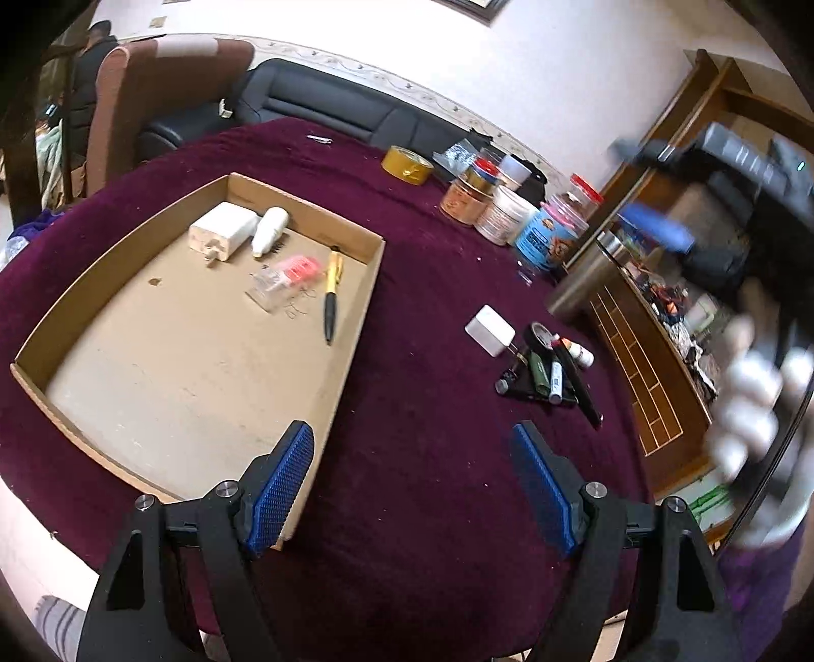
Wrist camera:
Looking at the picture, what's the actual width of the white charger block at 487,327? 49 mm
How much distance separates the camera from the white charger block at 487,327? 335 mm
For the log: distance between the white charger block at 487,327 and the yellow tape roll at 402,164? 437 mm
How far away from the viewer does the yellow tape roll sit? 573 mm
